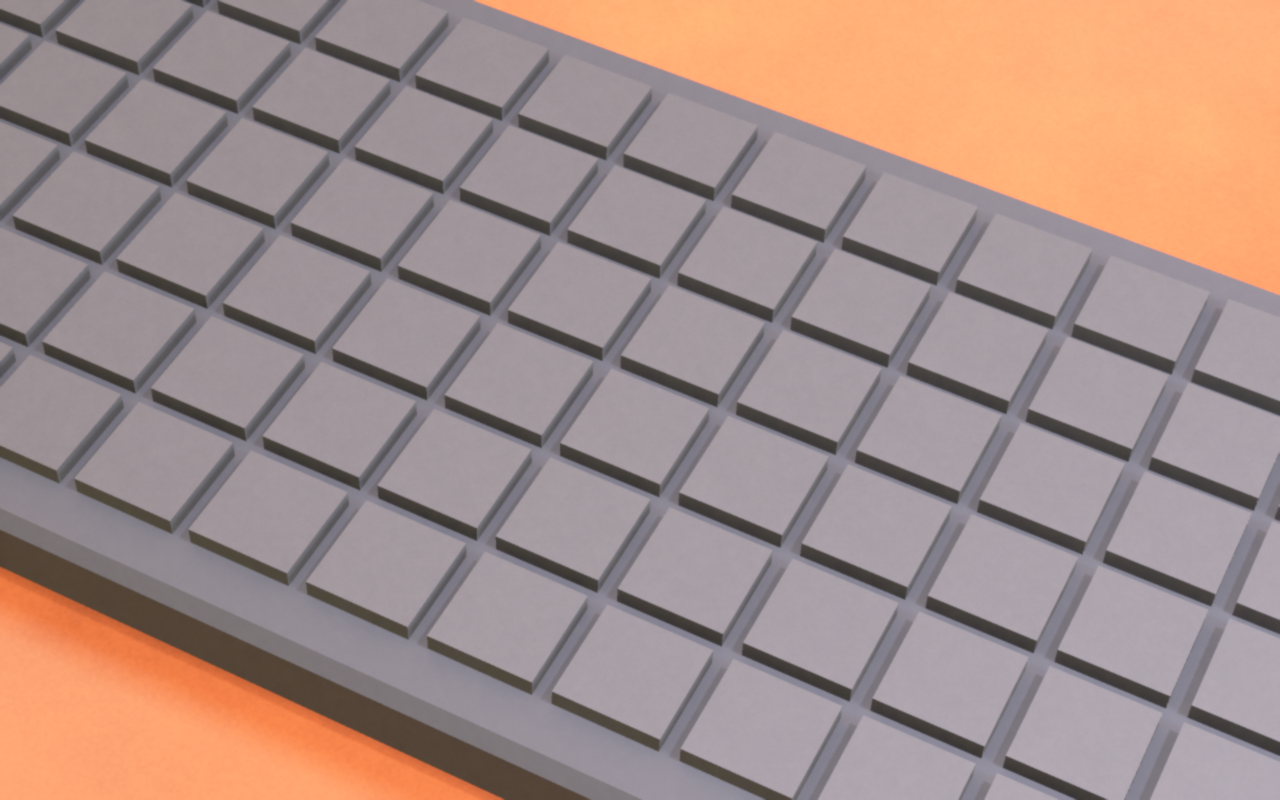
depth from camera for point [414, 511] 35.9 cm
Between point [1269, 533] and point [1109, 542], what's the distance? 2.2 cm
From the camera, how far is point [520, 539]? 35.3 cm
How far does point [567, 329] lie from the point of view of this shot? 37.9 cm
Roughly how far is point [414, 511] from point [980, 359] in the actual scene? 8.7 cm
